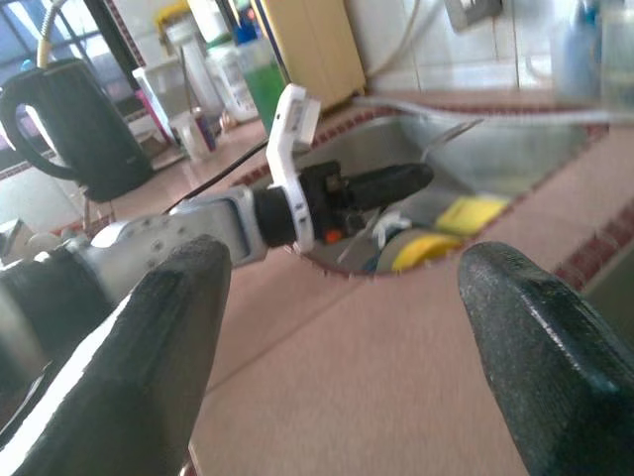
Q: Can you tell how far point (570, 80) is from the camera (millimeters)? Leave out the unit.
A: 426
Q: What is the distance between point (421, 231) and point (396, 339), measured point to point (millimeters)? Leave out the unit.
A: 228
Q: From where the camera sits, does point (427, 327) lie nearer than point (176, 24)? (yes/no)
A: yes
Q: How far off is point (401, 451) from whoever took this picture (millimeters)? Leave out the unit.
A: 186
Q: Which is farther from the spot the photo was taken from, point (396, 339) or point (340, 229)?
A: point (340, 229)
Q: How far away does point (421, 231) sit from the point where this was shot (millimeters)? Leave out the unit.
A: 450
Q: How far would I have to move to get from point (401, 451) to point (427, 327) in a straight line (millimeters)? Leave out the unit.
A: 78
